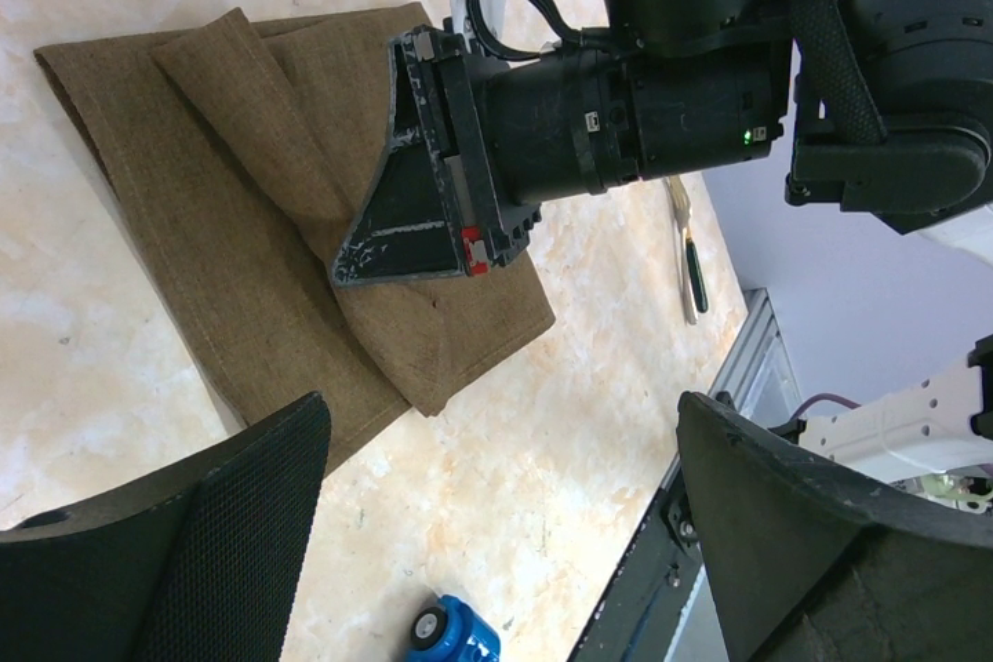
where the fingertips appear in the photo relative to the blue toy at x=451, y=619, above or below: above
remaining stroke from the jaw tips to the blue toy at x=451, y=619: 0.017 metres
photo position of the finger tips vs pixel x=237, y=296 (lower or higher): lower
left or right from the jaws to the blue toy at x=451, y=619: left
